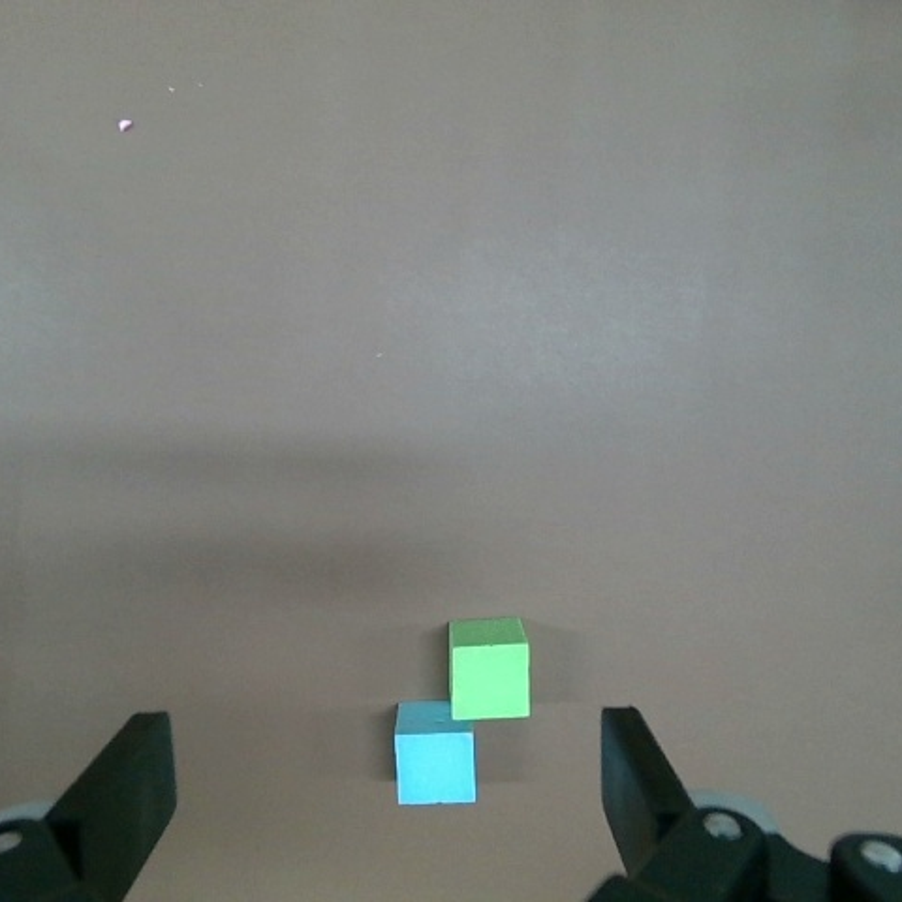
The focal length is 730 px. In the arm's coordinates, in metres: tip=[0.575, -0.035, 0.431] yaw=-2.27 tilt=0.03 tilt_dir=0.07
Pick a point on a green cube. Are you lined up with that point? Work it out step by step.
Green cube: pixel (489, 649)
Going straight down, the gripper lands at: (428, 475)
Error right in the picture ≈ 0.046 m
Error up in the picture ≈ -0.127 m
Picture right, in the arm's axes = (cos(yaw), sin(yaw)) = (cos(-2.27), sin(-2.27)) = (-0.644, -0.765)
Picture up, in the arm's axes = (-sin(yaw), cos(yaw)) = (0.765, -0.644)
Move = error right × picture right + error up × picture up = 0.046 × (-0.644, -0.765) + (-0.127) × (0.765, -0.644) = (-0.127, 0.047) m
Target = tip + move = (0.575, -0.035) + (-0.127, 0.047) = (0.448, 0.012) m
Length of the move = √((-0.127)² + 0.047²) = 0.135 m
Lined up (within 0.02 m)? 0.135 ≥ 0.02, so no
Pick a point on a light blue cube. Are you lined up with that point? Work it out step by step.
Light blue cube: pixel (435, 743)
Going straight down, the gripper lands at: (428, 475)
Error right in the picture ≈ 0.004 m
Error up in the picture ≈ -0.203 m
Picture right, in the arm's axes = (cos(yaw), sin(yaw)) = (cos(-2.27), sin(-2.27)) = (-0.644, -0.765)
Picture up, in the arm's axes = (-sin(yaw), cos(yaw)) = (0.765, -0.644)
Move = error right × picture right + error up × picture up = 0.004 × (-0.644, -0.765) + (-0.203) × (0.765, -0.644) = (-0.158, 0.128) m
Target = tip + move = (0.575, -0.035) + (-0.158, 0.128) = (0.417, 0.093) m
Length of the move = √((-0.158)² + 0.128²) = 0.203 m
Lined up (within 0.02 m)? 0.203 ≥ 0.02, so no
